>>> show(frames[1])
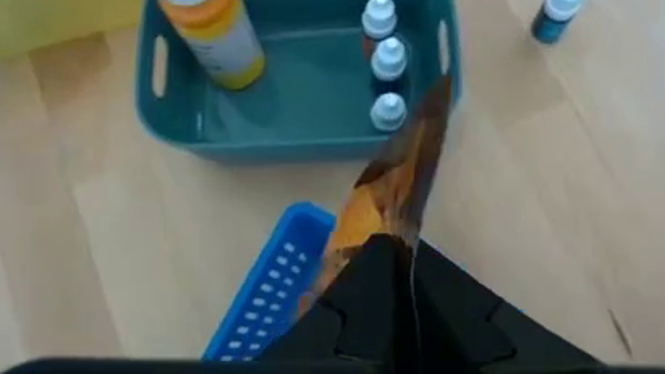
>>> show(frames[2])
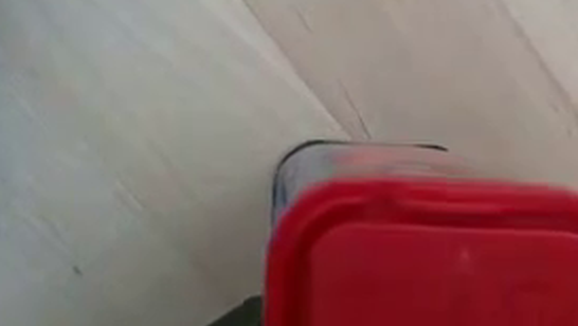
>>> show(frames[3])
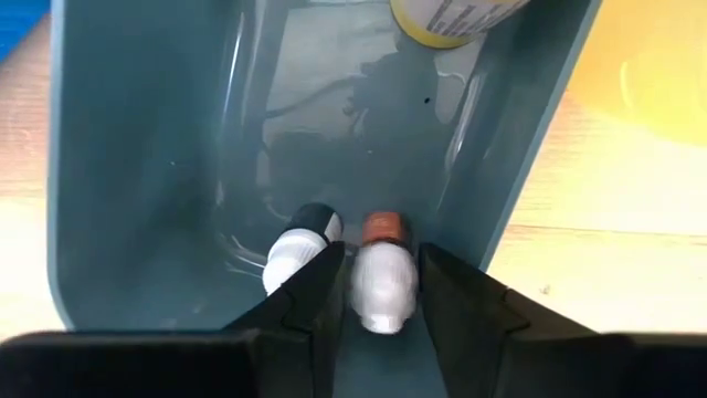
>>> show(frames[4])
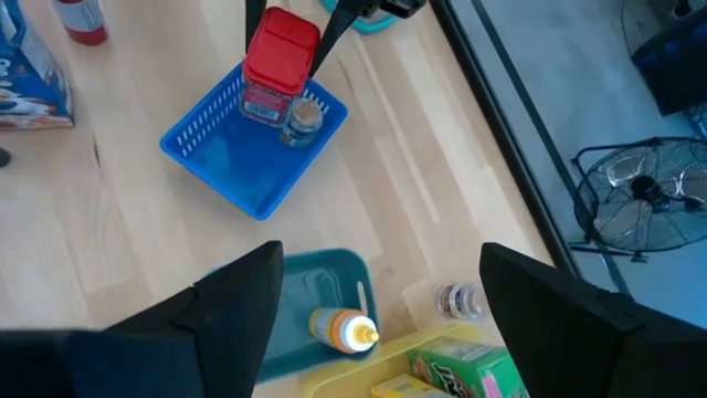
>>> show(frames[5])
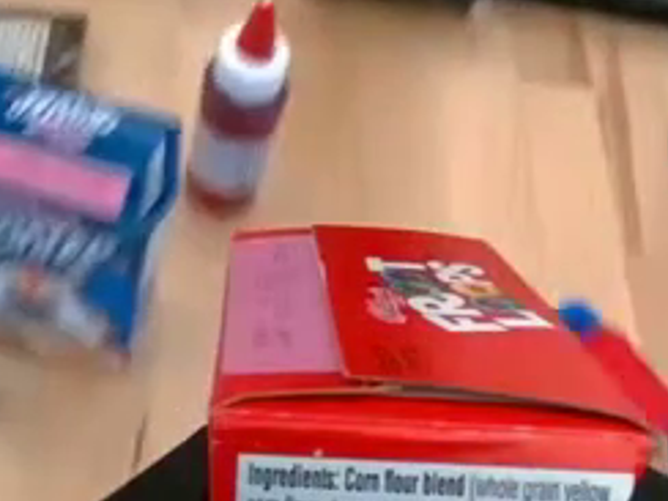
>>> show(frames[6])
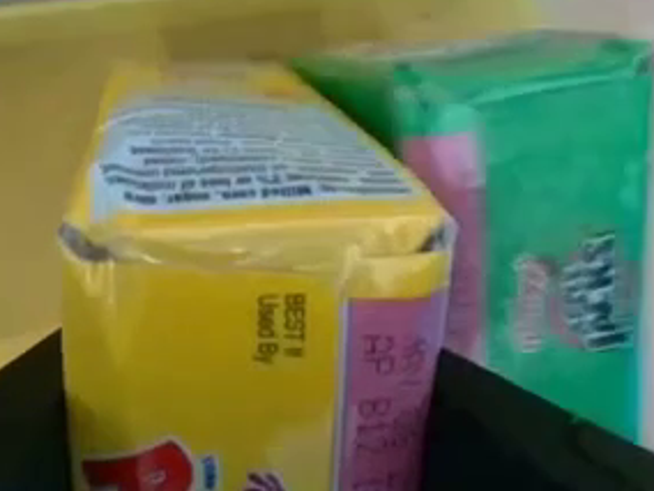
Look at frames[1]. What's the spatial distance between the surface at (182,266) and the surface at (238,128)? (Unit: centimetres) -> 8.3 centimetres.
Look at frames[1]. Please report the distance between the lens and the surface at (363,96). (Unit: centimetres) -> 30.3 centimetres.
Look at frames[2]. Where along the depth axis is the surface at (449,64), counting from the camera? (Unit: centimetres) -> 16.1 centimetres.
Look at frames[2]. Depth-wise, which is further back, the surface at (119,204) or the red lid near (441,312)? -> The surface at (119,204).
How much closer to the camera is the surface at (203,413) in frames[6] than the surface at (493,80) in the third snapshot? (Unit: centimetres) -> 3.8 centimetres.
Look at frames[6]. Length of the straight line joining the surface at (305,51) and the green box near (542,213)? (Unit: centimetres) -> 12.5 centimetres.
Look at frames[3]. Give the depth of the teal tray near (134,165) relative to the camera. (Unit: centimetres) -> 9.7 centimetres.
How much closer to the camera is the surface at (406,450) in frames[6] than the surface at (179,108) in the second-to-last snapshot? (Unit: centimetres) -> 35.7 centimetres.
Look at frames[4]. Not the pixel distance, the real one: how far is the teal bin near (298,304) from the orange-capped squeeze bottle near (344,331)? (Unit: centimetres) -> 9.4 centimetres.
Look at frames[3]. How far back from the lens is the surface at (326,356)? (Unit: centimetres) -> 7.3 centimetres.
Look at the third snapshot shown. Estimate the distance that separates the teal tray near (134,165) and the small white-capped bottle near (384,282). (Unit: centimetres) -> 7.4 centimetres.
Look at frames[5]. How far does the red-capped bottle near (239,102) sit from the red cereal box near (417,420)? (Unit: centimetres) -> 28.3 centimetres.
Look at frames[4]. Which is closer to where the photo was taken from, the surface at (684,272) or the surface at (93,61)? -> The surface at (93,61).
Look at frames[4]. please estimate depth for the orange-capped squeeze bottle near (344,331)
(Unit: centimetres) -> 28.7 centimetres.
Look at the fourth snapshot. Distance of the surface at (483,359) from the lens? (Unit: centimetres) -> 30.1 centimetres.
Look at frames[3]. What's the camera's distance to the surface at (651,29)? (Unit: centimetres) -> 11.0 centimetres.
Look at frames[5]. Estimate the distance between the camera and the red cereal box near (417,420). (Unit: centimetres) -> 8.0 centimetres.
